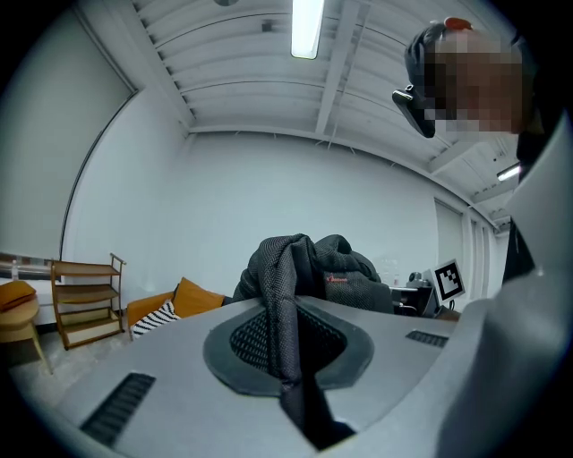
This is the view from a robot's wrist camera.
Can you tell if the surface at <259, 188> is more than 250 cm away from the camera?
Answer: No.
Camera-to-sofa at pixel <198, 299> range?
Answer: 101 cm.
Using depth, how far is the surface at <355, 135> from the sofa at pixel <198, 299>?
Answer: 245 cm.
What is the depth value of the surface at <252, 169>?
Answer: 146 cm.
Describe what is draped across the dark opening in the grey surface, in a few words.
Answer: a dark grey padded fabric item
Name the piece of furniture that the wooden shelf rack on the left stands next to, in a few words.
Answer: a wooden chair or stool
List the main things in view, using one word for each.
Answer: shelf, seat, cushions, fabric, marker, person, light
